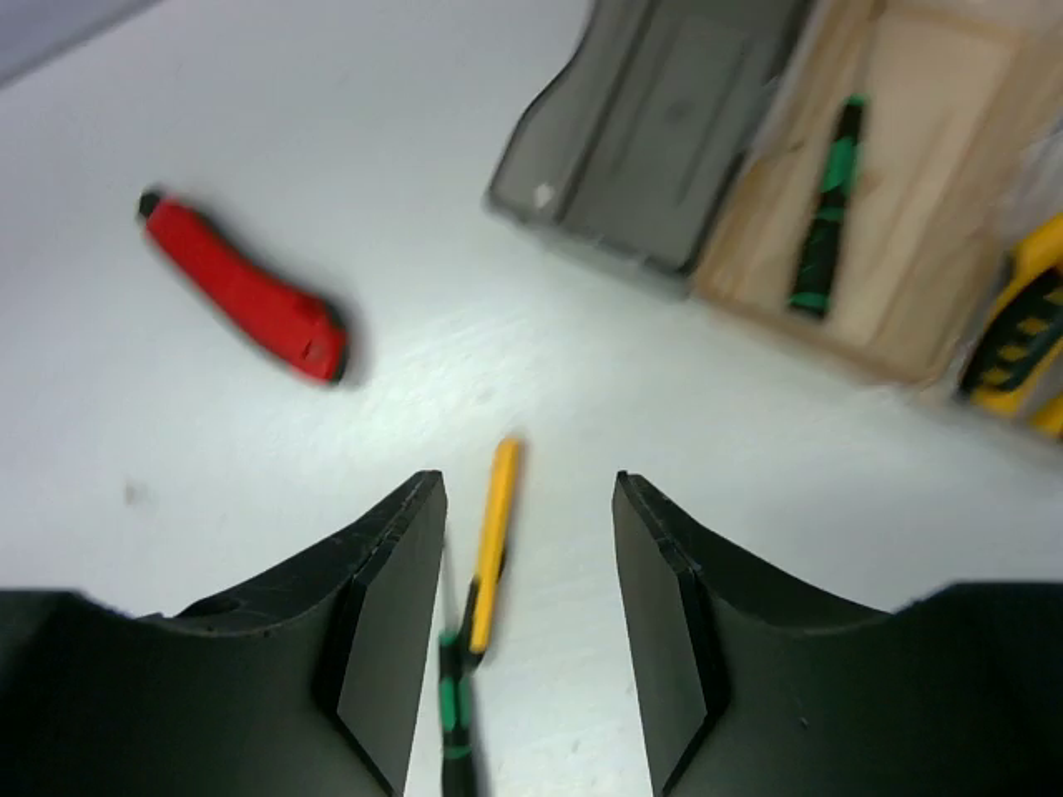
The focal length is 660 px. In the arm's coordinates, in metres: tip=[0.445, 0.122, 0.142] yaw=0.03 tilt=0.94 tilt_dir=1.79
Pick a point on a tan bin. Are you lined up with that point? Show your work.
Tan bin: pixel (906, 100)
Going straight down, the gripper lands at: (609, 462)
Error right in the image ~ 0.121 m
Error up in the image ~ 0.145 m
Image right, in the arm's axes = (cos(yaw), sin(yaw)) = (cos(0.03), sin(0.03)) = (1.000, 0.030)
Image up, in the arm's axes = (-sin(yaw), cos(yaw)) = (-0.030, 1.000)
Move = error right * image right + error up * image up = 0.121 * (1.000, 0.030) + 0.145 * (-0.030, 1.000) = (0.117, 0.149) m
Goal = tip + move = (0.445, 0.122) + (0.117, 0.149) = (0.562, 0.271) m
Length of the move = sqrt(0.117**2 + 0.149**2) = 0.189 m
Lined up (within 0.02 m)? 0.189 >= 0.02, so no
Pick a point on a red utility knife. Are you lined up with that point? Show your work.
Red utility knife: pixel (246, 289)
Going straight down, the gripper lands at: (609, 462)
Error right in the image ~ -0.168 m
Error up in the image ~ 0.081 m
Image right, in the arm's axes = (cos(yaw), sin(yaw)) = (cos(0.03), sin(0.03)) = (1.000, 0.030)
Image up, in the arm's axes = (-sin(yaw), cos(yaw)) = (-0.030, 1.000)
Move = error right * image right + error up * image up = -0.168 * (1.000, 0.030) + 0.081 * (-0.030, 1.000) = (-0.170, 0.076) m
Goal = tip + move = (0.445, 0.122) + (-0.170, 0.076) = (0.275, 0.198) m
Length of the move = sqrt((-0.170)**2 + 0.076**2) = 0.186 m
Lined up (within 0.02 m)? 0.186 >= 0.02, so no
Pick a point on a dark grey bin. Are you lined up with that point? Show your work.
Dark grey bin: pixel (656, 125)
Going straight down, the gripper lands at: (609, 462)
Error right in the image ~ 0.022 m
Error up in the image ~ 0.147 m
Image right, in the arm's axes = (cos(yaw), sin(yaw)) = (cos(0.03), sin(0.03)) = (1.000, 0.030)
Image up, in the arm's axes = (-sin(yaw), cos(yaw)) = (-0.030, 1.000)
Move = error right * image right + error up * image up = 0.022 * (1.000, 0.030) + 0.147 * (-0.030, 1.000) = (0.018, 0.148) m
Goal = tip + move = (0.445, 0.122) + (0.018, 0.148) = (0.463, 0.270) m
Length of the move = sqrt(0.018**2 + 0.148**2) = 0.149 m
Lined up (within 0.02 m)? 0.149 >= 0.02, so no
